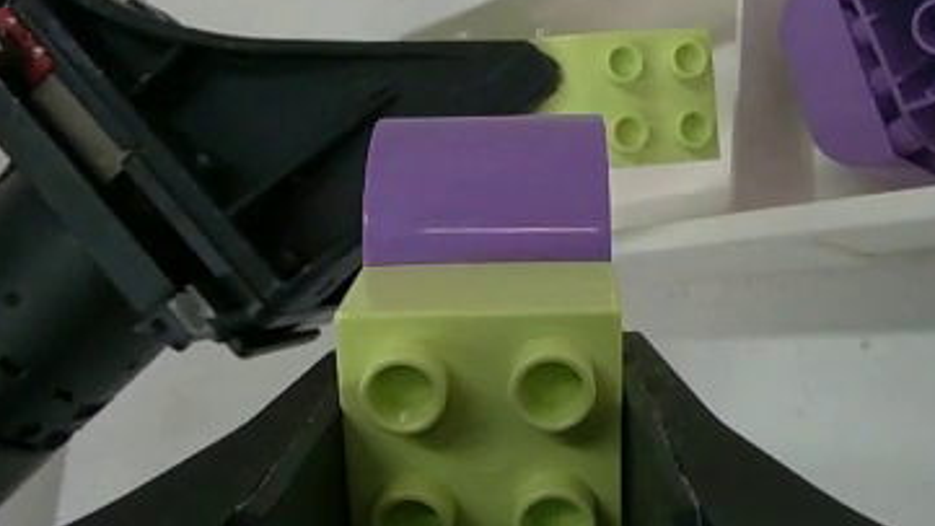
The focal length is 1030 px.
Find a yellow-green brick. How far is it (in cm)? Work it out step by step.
Location: (480, 369)
Endpoints: (345, 414), (620, 414)
Span in pixels = 620 - 345 = 275 px
True span ~ 3.1 cm
Depth = focal length * true span / span in pixels = 1030 * 3.1 / 275 = 11.6 cm
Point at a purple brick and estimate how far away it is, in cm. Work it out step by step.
Location: (480, 187)
Endpoints: (367, 193), (608, 187)
Span in pixels = sqrt((608 - 367)**2 + (193 - 187)**2) = 241 px
True span ~ 3.1 cm
Depth = focal length * true span / span in pixels = 1030 * 3.1 / 241 = 13.2 cm
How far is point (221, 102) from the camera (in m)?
0.235
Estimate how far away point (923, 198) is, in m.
0.207
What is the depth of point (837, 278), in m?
0.288
